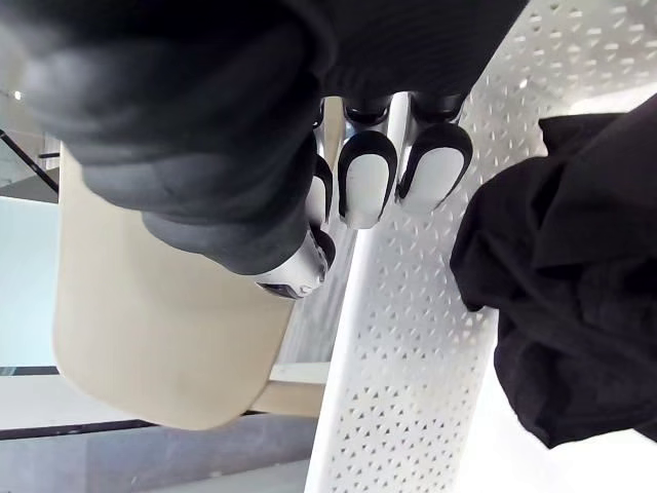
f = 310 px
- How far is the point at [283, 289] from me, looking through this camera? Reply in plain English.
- The camera depth at the point at [283, 289] is 9.4 centimeters.
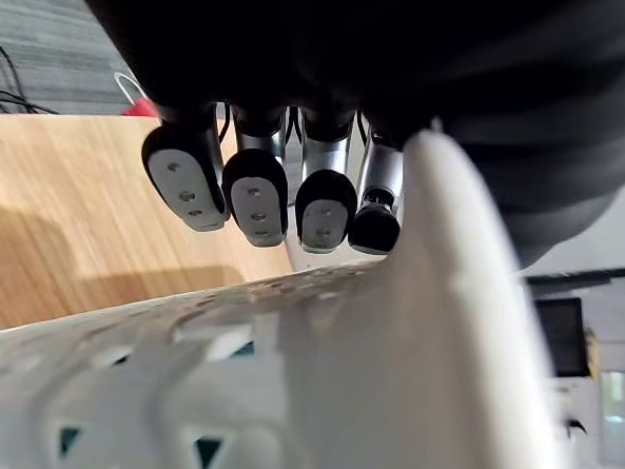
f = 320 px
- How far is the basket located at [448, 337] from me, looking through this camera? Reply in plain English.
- The camera depth at the basket located at [448, 337] is 5.1 centimeters.
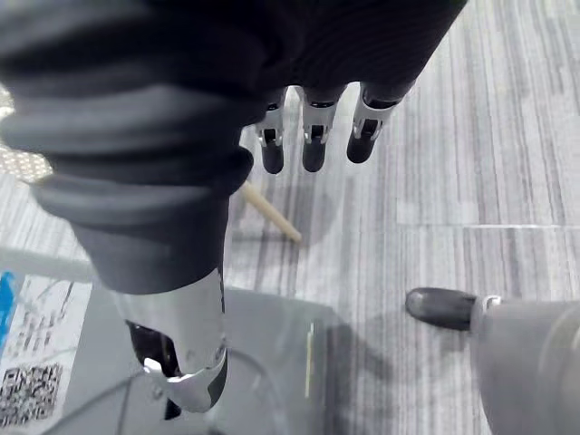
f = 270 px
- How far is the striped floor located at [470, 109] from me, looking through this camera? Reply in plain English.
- The camera depth at the striped floor located at [470, 109] is 58.2 centimeters.
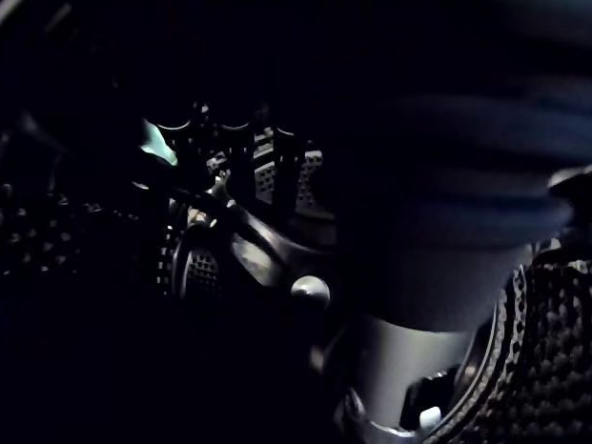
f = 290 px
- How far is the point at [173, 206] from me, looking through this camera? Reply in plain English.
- The camera depth at the point at [173, 206] is 51.8 centimeters.
